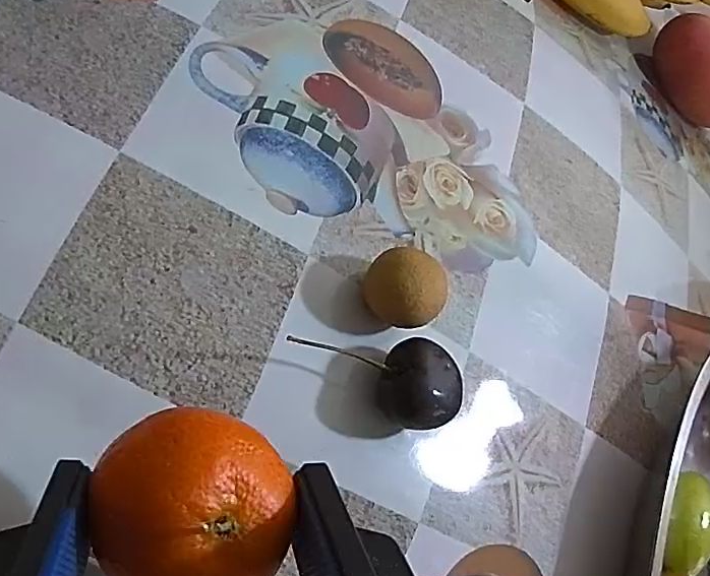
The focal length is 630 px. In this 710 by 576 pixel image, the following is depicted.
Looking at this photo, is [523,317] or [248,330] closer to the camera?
[248,330]

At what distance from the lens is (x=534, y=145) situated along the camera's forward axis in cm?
26.2

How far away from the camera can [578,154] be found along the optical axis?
0.275 metres

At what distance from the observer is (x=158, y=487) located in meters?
0.093

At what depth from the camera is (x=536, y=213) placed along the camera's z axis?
251mm

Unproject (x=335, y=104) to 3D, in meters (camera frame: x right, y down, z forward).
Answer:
(-0.005, -0.065, 0.216)

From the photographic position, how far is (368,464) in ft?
0.595

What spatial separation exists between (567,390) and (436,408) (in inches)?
3.16

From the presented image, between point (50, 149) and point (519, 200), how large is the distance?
0.578 feet

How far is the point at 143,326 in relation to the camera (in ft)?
0.526

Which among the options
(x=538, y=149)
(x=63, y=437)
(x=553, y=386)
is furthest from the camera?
(x=538, y=149)

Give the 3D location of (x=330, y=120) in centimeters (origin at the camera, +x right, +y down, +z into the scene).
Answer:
(-0.7, -5.8, 21.2)

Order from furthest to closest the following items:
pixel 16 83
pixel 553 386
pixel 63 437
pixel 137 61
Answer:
pixel 553 386 → pixel 137 61 → pixel 16 83 → pixel 63 437

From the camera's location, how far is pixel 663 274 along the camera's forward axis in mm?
287

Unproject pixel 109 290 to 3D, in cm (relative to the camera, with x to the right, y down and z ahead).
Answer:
(-6.5, 0.0, 15.8)

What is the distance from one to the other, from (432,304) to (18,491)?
126mm

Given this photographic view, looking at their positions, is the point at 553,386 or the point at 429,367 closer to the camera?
the point at 429,367

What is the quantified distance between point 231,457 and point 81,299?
79 mm

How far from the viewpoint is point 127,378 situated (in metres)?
0.154

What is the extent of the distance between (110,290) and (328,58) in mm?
122

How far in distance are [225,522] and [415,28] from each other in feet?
0.717

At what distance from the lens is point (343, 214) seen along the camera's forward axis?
0.670 ft

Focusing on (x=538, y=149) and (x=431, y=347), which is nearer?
(x=431, y=347)
